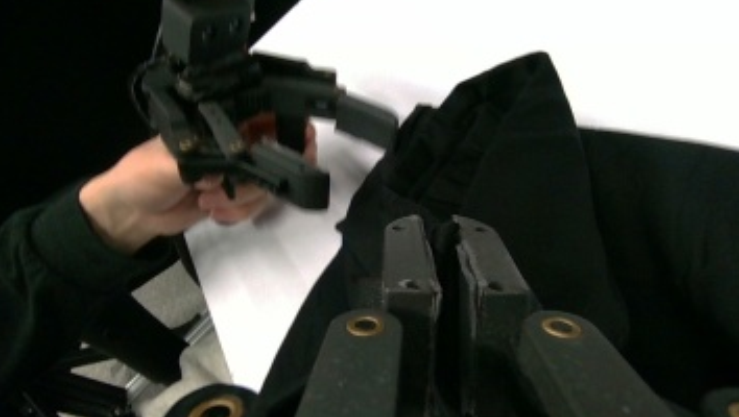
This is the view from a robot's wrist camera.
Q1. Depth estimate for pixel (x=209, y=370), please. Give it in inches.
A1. 15.6 in

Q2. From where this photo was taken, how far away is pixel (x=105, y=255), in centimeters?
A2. 32.3 cm

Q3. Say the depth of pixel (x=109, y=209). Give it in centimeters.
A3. 31.3 cm

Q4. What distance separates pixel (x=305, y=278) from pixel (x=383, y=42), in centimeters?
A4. 22.5 cm

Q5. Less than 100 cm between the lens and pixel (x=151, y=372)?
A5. Yep

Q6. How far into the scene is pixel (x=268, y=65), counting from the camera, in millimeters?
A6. 283 mm

